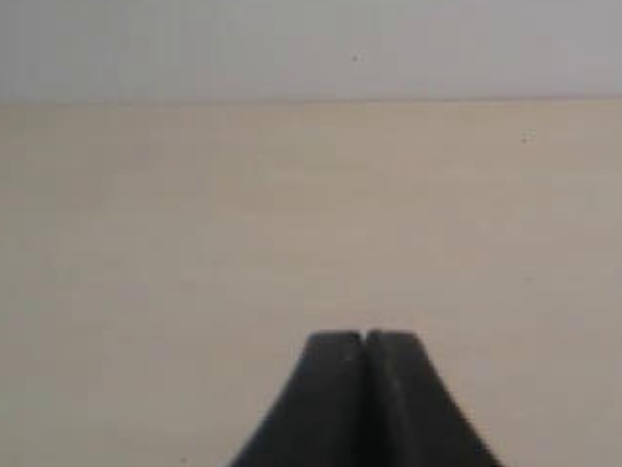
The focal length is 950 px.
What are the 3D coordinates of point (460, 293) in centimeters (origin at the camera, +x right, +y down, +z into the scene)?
(7.4, 3.0, 47.4)

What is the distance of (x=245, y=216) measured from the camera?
0.55 m

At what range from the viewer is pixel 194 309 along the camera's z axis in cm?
47.5

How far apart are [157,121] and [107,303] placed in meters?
0.21

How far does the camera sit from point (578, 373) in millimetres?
421

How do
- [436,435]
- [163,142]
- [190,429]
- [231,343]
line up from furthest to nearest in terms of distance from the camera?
[163,142] → [231,343] → [190,429] → [436,435]

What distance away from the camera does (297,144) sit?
2.040 feet

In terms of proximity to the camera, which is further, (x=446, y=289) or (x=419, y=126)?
(x=419, y=126)

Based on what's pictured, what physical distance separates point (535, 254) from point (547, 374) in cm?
9.4

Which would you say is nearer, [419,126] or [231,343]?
[231,343]

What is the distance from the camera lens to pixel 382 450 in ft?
0.30

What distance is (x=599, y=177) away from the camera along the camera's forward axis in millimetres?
567

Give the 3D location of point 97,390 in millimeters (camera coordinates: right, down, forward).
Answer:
(-92, 67, 428)

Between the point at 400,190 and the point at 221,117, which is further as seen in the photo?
the point at 221,117

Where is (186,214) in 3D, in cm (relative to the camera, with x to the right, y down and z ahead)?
(-7.1, -1.1, 55.2)

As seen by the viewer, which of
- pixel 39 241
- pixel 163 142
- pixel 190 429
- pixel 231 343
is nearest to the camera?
pixel 190 429

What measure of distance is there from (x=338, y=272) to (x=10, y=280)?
0.17 m

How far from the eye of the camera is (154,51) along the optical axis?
0.66m

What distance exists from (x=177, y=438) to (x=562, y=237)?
234 mm

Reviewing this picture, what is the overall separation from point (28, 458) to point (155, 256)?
0.14 m

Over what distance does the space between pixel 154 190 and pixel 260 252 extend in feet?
0.33

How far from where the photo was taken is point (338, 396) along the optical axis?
99mm

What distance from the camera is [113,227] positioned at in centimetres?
54.3
